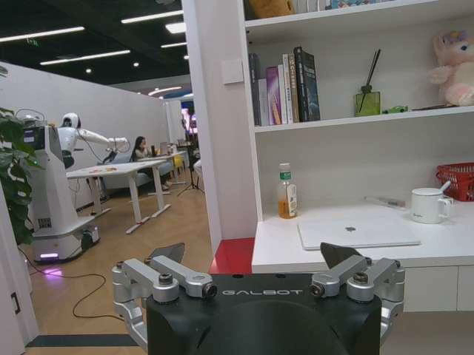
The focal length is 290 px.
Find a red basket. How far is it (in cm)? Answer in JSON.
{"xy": [460, 174], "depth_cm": 99.4}
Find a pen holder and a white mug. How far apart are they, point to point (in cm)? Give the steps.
Pen holder: at (367, 103), depth: about 112.3 cm
White mug: at (430, 206), depth: about 86.7 cm
Difference across the image: about 38.7 cm
Depth difference = 112.3 - 86.7 = 25.6 cm
Distance = sqrt(difference across the image^2 + depth difference^2) = sqrt(38.7^2 + 25.6^2) = 46.4 cm
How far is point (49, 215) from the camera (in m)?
2.66
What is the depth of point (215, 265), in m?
1.07
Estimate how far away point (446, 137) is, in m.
1.15
